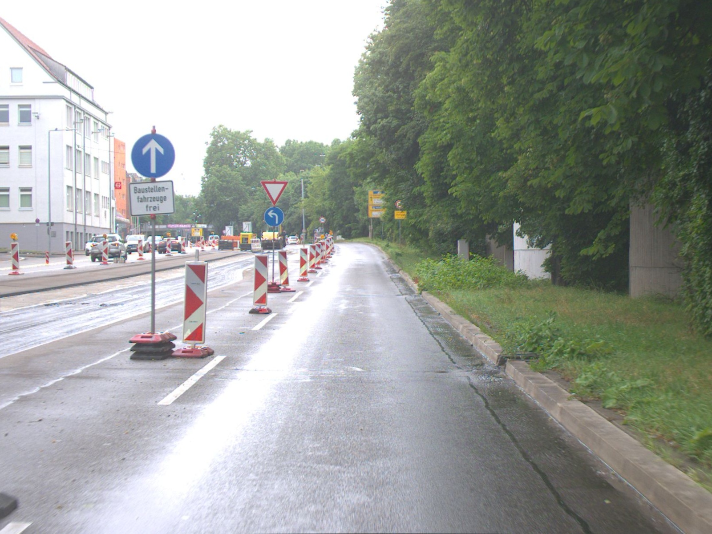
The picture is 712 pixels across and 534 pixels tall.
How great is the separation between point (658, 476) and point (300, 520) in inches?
90.1

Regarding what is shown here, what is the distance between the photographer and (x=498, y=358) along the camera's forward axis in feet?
67.3

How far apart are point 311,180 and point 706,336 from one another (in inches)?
967

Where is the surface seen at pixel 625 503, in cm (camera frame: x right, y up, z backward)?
(162, -141, -912)

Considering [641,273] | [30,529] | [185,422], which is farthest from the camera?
[641,273]

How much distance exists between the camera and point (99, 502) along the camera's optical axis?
921 centimetres

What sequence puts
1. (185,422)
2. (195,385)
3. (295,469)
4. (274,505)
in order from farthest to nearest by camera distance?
(195,385)
(185,422)
(295,469)
(274,505)

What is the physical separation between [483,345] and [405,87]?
159ft

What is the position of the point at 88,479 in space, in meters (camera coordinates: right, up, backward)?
(-1.75, -1.38, -9.96)

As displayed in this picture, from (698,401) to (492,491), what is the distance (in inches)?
97.7

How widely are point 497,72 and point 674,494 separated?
20519 millimetres

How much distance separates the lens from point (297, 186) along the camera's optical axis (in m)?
45.5

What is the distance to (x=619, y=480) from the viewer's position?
32.9 ft

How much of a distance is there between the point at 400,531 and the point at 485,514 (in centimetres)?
68

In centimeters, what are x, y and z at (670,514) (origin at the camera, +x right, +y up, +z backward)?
(177, -138, -854)

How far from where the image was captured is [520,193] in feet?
119

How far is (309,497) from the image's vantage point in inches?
368

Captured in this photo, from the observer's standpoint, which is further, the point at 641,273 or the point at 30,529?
the point at 641,273

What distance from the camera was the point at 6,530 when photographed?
324 inches

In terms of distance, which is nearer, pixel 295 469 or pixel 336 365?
pixel 295 469

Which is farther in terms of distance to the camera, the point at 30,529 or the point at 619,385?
the point at 619,385

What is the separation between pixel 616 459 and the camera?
10610 mm

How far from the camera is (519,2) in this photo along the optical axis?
27.3m
